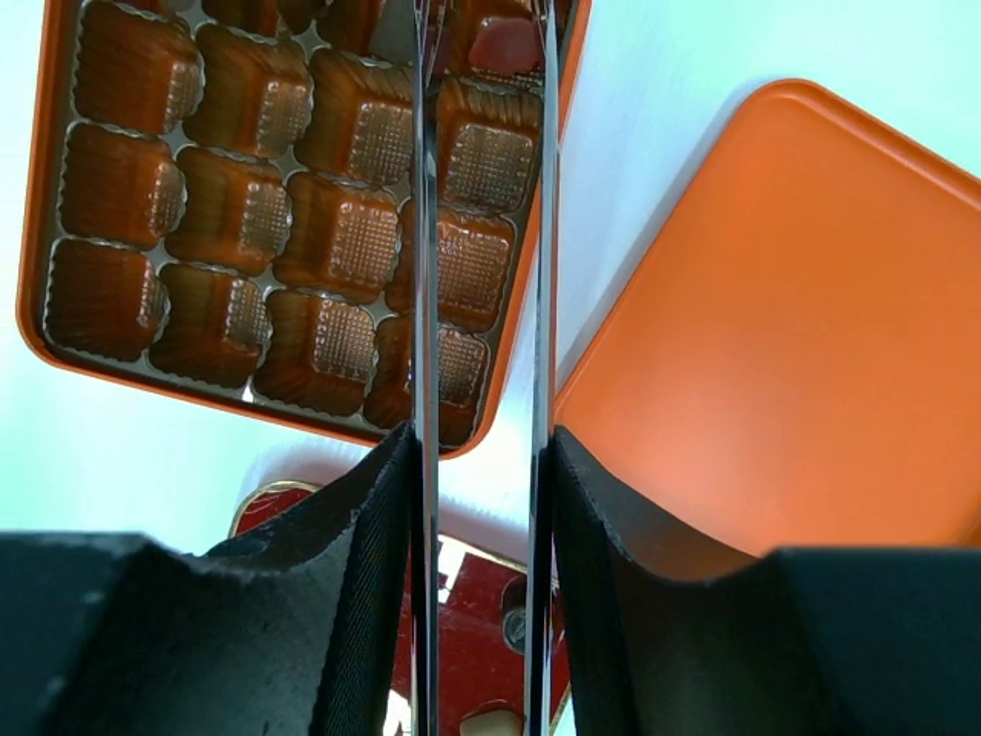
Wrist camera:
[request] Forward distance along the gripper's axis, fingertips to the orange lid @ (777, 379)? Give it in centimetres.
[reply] 7.8 cm
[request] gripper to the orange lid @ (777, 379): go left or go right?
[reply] right
